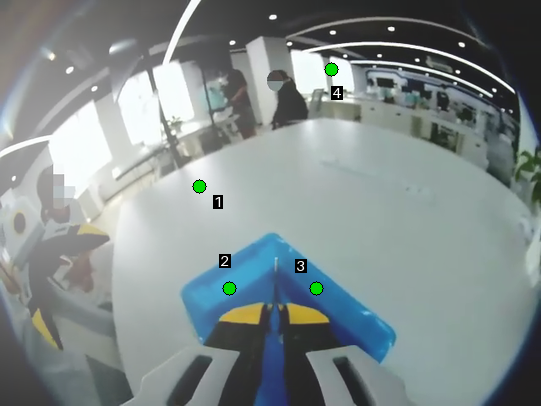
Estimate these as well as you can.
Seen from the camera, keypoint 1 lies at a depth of 46 centimeters.
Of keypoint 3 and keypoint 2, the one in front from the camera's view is keypoint 3.
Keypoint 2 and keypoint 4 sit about 581 centimeters from each other.
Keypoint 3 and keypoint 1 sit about 42 centimeters from each other.
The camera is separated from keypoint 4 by 367 centimeters.
